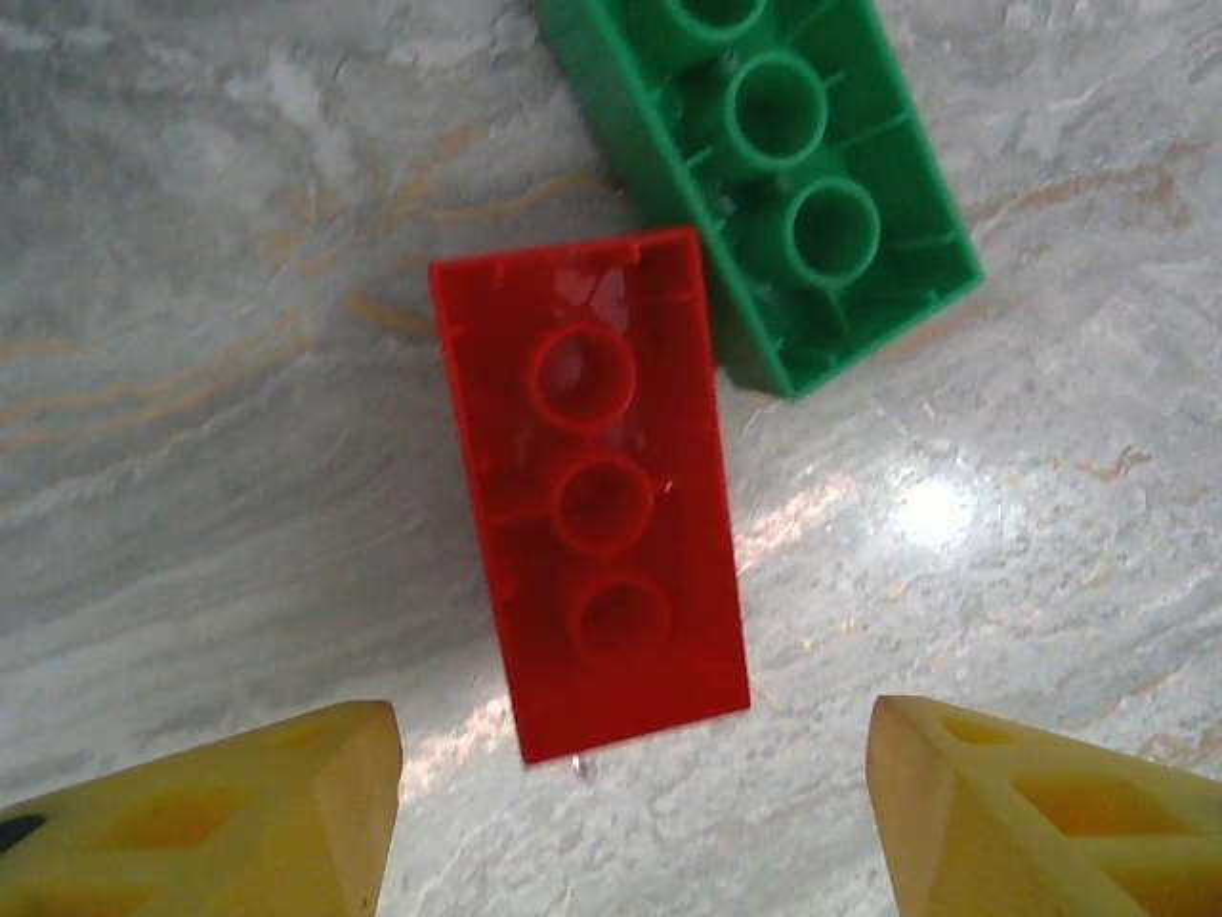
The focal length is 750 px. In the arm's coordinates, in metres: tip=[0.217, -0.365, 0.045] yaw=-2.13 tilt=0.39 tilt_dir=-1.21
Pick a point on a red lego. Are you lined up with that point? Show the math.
Red lego: at (602, 486)
Going straight down, the gripper lands at: (620, 720)
Gap right in the picture ≈ -0.002 m
Gap up in the picture ≈ 0.031 m
Picture right, in the arm's axes = (cos(yaw), sin(yaw)) = (cos(-2.13), sin(-2.13)) = (-0.531, -0.848)
Picture up, in the arm's axes = (-sin(yaw), cos(yaw)) = (0.848, -0.531)
Move = gap right * picture right + gap up * picture up = -0.002 * (-0.531, -0.848) + 0.031 * (0.848, -0.531) = (0.027, -0.015) m
Goal = tip + move = (0.217, -0.365) + (0.027, -0.015) = (0.244, -0.380) m
Distance to move = sqrt(0.027^2 + (-0.015)^2) = 0.031 m
Lined up (within 0.02 m)? 0.031 >= 0.02, so no
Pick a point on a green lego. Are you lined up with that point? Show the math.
Green lego: at (783, 172)
Going straight down, the gripper lands at: (620, 720)
Gap right in the picture ≈ 0.022 m
Gap up in the picture ≈ 0.070 m
Picture right, in the arm's axes = (cos(yaw), sin(yaw)) = (cos(-2.13), sin(-2.13)) = (-0.531, -0.848)
Picture up, in the arm's axes = (-sin(yaw), cos(yaw)) = (0.848, -0.531)
Move = gap right * picture right + gap up * picture up = 0.022 * (-0.531, -0.848) + 0.070 * (0.848, -0.531) = (0.048, -0.056) m
Goal = tip + move = (0.217, -0.365) + (0.048, -0.056) = (0.265, -0.421) m
Distance to move = sqrt(0.048^2 + (-0.056)^2) = 0.074 m
Lined up (within 0.02 m)? 0.074 >= 0.02, so no
